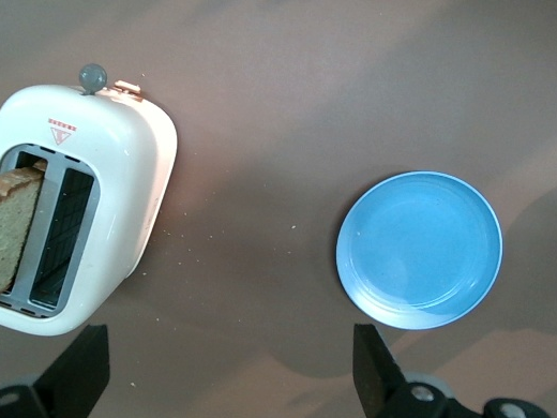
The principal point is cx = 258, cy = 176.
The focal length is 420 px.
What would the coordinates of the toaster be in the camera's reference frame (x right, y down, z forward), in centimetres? (-12.5, -2.8, 34.2)
